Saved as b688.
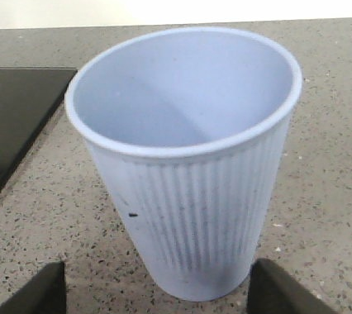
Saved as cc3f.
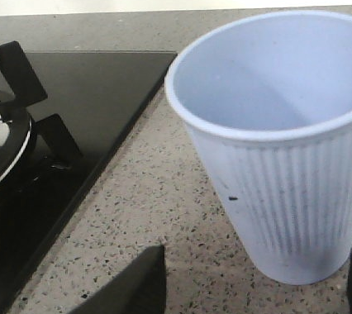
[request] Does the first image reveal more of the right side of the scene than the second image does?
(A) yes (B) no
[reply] A
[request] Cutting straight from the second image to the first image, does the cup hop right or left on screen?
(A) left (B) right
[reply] A
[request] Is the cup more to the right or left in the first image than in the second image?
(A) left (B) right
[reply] A
